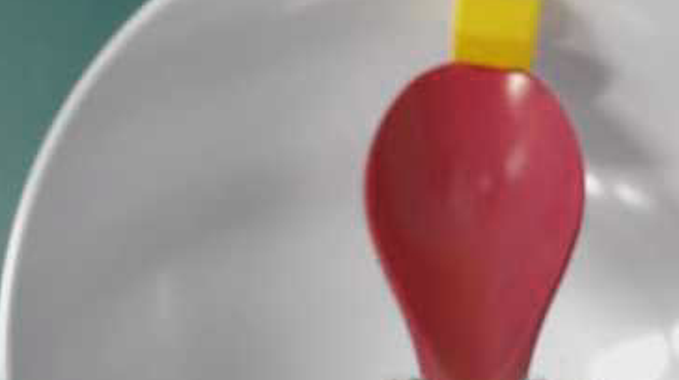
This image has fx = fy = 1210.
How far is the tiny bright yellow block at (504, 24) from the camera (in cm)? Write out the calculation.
Actual size ≈ 1.4 cm
Edges: (454, 17), (537, 29)
Size in pixels = √((537 - 454)² + (29 - 17)²) = 84 px
Distance from the camera = focal length × actual size / size in pixels = 1210 × 1.4 / 84 = 20.2 cm
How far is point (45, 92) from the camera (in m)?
0.275
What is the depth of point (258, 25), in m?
0.216
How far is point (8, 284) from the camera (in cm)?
20.6
